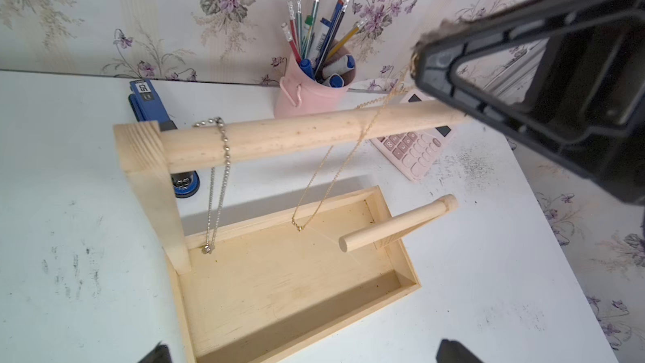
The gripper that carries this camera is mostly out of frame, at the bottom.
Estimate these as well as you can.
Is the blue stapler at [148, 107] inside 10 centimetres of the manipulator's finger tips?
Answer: no
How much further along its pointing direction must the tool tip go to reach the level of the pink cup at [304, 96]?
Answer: approx. 325 millimetres
